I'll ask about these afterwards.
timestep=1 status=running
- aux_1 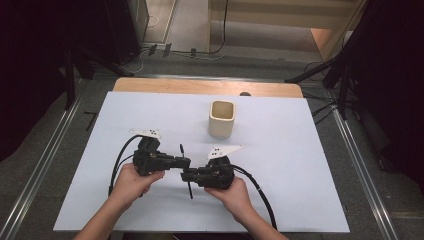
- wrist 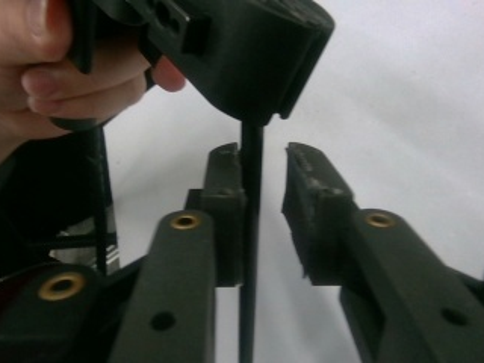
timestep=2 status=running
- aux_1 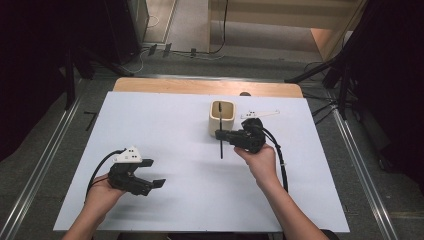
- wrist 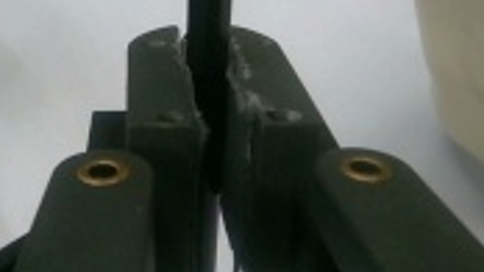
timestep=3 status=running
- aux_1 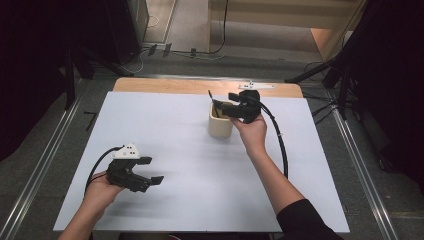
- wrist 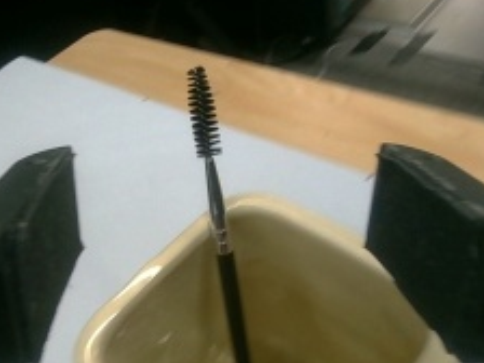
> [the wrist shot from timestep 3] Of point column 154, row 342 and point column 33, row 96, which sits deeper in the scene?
Point column 33, row 96.
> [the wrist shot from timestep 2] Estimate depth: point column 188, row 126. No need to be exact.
8 centimetres.
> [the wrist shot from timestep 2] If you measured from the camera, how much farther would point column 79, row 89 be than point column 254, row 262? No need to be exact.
21 centimetres.
